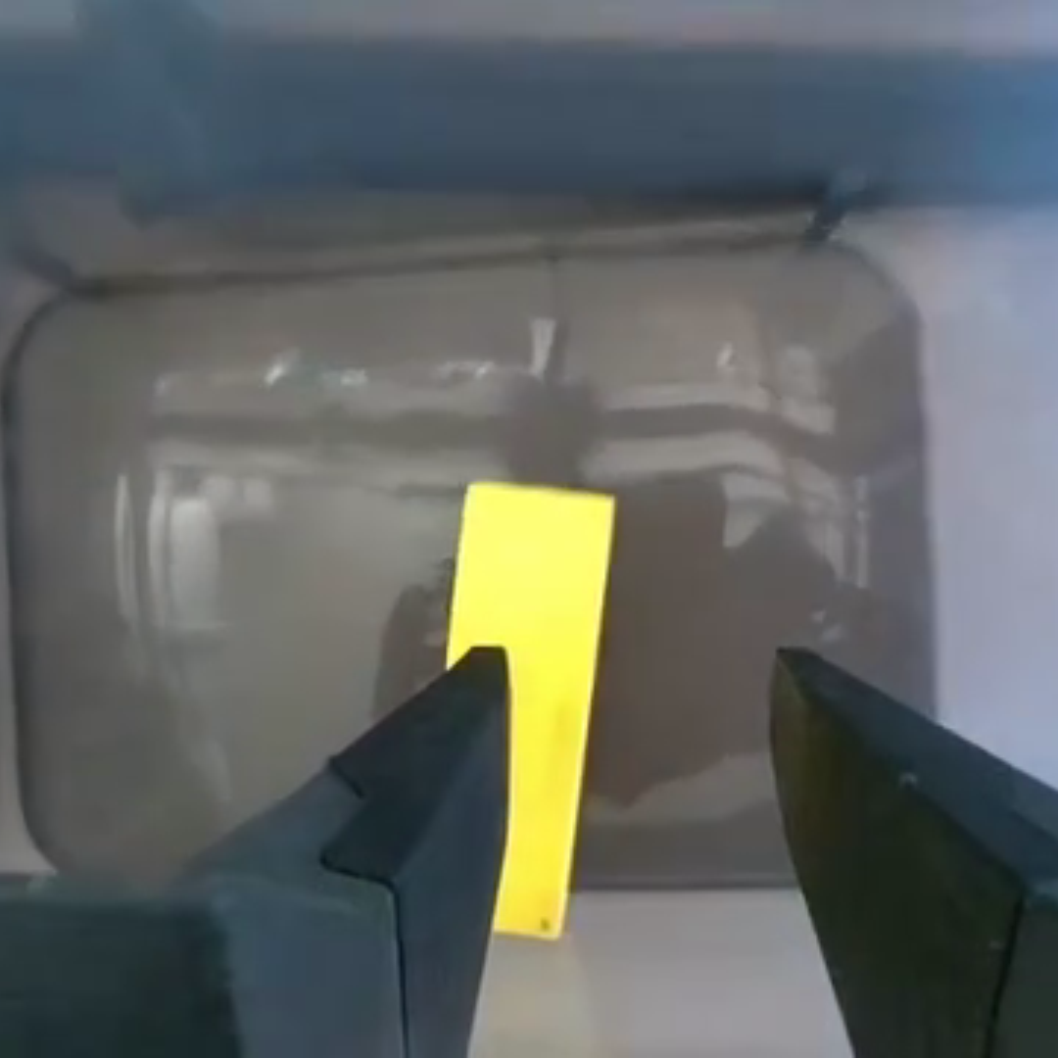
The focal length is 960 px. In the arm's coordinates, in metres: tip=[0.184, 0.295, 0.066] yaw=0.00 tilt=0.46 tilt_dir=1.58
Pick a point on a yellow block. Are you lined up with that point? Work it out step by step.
Yellow block: pixel (536, 692)
Spot straight below the gripper: (605, 682)
Gap right in the picture ≈ -0.013 m
Gap up in the picture ≈ -0.001 m
Picture right, in the arm's axes = (cos(yaw), sin(yaw)) = (cos(0.00), sin(0.00)) = (1.000, 0.000)
Picture up, in the arm's axes = (-sin(yaw), cos(yaw)) = (0.000, 1.000)
Move = gap right · picture right + gap up · picture up = -0.013 · (1.000, 0.000) + (-0.001) · (0.000, 1.000) = (-0.013, -0.001) m
Target = tip + move = (0.184, 0.295) + (-0.013, -0.001) = (0.171, 0.294) m
Distance to move = √((-0.013)² + (-0.001)²) = 0.013 m
Lined up (within 0.02 m)? 0.013 < 0.02, so yes
